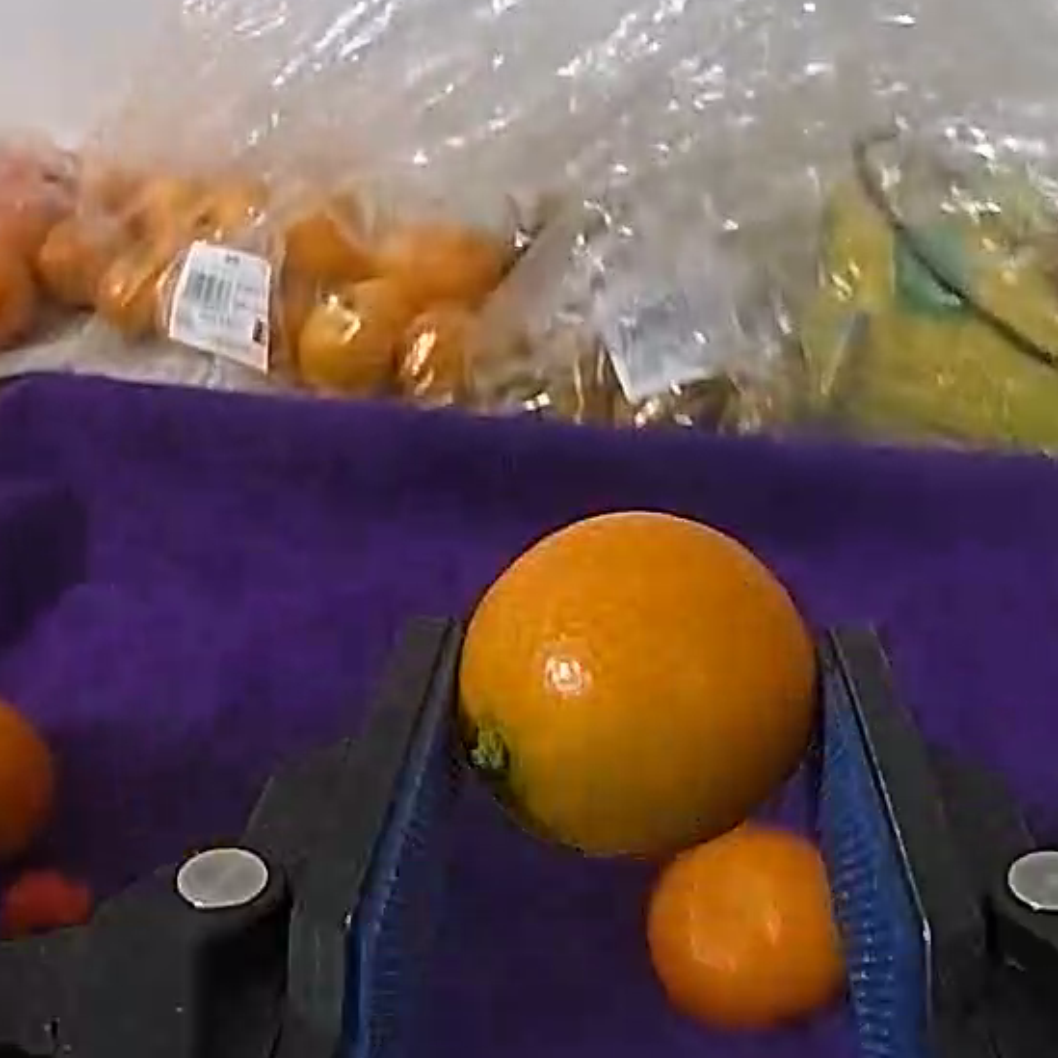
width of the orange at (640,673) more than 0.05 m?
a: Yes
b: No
b

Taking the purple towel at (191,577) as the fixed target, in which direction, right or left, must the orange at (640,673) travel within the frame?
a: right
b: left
b

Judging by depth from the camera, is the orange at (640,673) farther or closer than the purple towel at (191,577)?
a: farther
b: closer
b

